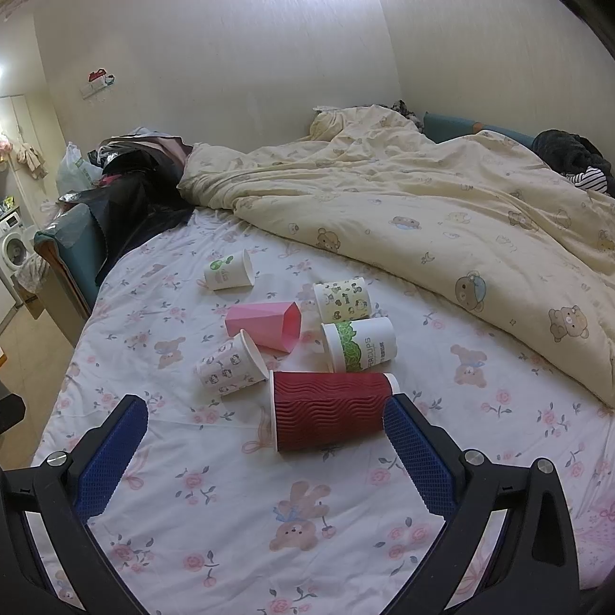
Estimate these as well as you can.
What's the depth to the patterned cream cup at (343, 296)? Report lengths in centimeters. 37 cm
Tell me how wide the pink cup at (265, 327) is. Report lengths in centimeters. 6 cm
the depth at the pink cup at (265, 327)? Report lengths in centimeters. 38 cm
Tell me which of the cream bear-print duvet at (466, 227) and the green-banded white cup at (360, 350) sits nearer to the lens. the green-banded white cup
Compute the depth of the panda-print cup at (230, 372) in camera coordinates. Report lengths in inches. 13 in
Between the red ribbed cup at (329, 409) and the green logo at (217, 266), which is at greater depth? the green logo
